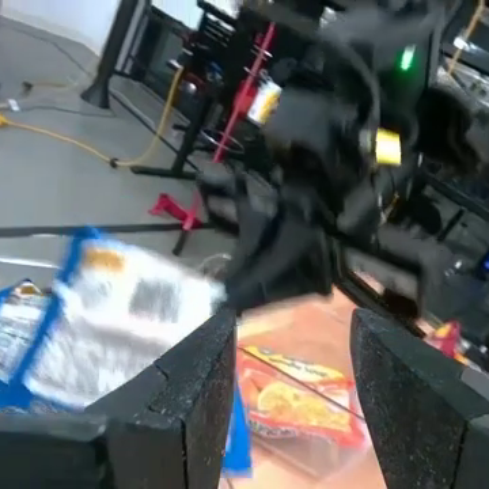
Q: sideways + vertical offset from gripper axis to the red-and-yellow packet near <296, 393>
Report lengths in inches.
A: Right by 1.3 inches, down by 8.5 inches.
Q: Measured only along the gripper's pointing direction, how far away from the fingertips is the red-and-yellow packet near <296, 393>? Report lengths in inches.
A: Approximately 9.8 inches.
